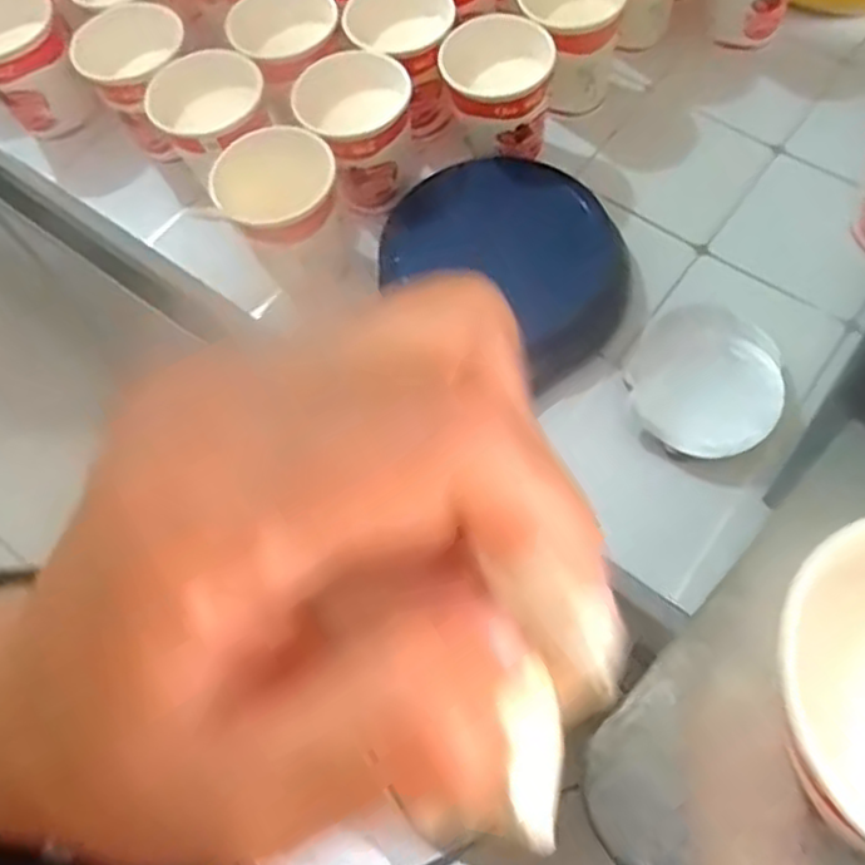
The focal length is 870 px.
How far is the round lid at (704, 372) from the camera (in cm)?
48.5
